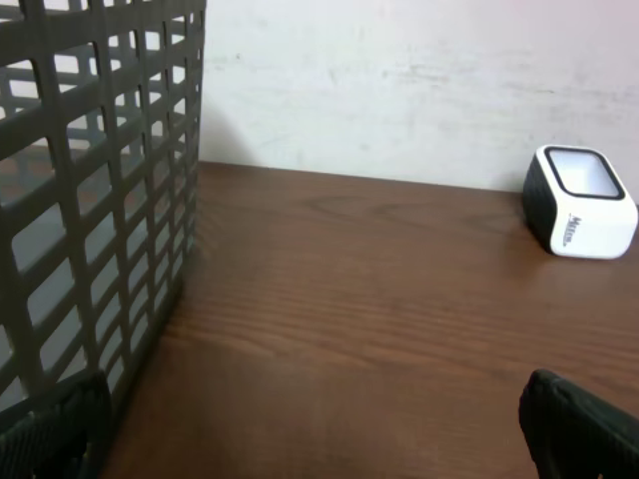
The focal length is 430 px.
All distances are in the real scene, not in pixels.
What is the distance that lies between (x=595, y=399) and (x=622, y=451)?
12 mm

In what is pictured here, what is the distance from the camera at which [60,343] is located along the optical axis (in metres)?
0.17

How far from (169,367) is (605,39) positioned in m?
0.59

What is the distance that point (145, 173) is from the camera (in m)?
0.23

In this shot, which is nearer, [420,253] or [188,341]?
[188,341]

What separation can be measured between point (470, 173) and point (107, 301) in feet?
1.74

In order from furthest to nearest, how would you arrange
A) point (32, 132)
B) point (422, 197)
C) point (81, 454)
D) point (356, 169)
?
point (356, 169) → point (422, 197) → point (32, 132) → point (81, 454)

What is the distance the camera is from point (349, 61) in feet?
1.80

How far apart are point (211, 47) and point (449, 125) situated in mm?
328

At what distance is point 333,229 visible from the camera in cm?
49.1

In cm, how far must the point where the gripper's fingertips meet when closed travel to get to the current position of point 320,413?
20.7

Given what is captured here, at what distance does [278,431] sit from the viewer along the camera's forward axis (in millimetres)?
271

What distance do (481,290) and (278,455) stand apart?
24.9 cm

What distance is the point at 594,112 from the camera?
55.6cm

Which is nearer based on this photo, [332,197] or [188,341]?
[188,341]

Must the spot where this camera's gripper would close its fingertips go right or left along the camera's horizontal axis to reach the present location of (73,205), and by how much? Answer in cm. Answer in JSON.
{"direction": "left", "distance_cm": 8.8}

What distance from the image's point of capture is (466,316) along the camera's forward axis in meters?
0.38

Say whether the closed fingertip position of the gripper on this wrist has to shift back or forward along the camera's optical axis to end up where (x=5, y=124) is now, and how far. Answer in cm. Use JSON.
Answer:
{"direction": "forward", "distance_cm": 2.2}

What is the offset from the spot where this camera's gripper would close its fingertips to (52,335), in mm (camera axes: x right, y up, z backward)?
(-99, -3, -66)

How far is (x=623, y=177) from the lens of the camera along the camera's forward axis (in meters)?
0.60

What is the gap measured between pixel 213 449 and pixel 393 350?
0.15 m

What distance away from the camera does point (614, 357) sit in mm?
349

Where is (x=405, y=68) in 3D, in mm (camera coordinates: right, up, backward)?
(108, 216, -547)

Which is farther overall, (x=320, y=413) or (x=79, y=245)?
(x=320, y=413)

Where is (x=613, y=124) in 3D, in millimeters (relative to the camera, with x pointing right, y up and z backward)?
(381, 150, -562)

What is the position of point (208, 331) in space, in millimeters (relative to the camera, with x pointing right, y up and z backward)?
(-88, -73, -340)

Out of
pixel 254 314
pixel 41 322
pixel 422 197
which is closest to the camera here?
pixel 41 322
